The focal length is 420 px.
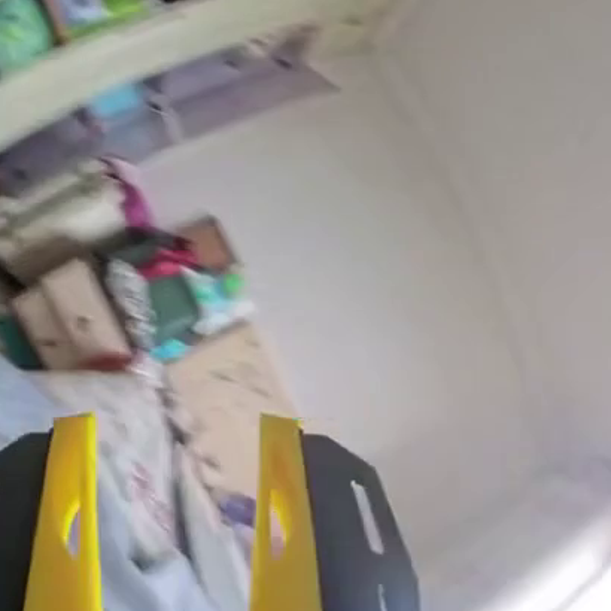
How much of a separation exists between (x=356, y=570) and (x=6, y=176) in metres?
2.447

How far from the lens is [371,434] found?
7.651ft

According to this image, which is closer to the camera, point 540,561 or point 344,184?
point 540,561

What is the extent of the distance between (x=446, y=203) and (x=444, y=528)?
204.4 centimetres

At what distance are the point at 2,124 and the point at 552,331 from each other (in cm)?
321.2

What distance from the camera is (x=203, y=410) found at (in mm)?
1938

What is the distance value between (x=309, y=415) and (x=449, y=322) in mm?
1074

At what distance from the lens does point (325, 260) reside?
237.4 centimetres

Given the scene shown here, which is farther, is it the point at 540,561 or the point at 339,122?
the point at 339,122

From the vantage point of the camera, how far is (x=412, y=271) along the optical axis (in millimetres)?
2565

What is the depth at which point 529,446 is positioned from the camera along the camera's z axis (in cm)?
277.2

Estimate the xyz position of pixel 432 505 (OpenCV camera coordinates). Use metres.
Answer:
(0.856, 1.178, 2.419)

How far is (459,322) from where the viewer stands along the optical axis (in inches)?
104.29

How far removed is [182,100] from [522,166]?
6.281 feet

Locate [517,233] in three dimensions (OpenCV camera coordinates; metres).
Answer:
(1.324, -0.488, 2.537)

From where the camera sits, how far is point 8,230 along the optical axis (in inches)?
59.23

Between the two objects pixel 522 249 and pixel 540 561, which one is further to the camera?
pixel 522 249

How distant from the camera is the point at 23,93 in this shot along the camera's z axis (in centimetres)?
142.7

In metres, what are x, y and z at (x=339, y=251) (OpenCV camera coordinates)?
(0.191, -0.305, 2.410)

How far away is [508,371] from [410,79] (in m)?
1.957

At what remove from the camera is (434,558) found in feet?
7.425
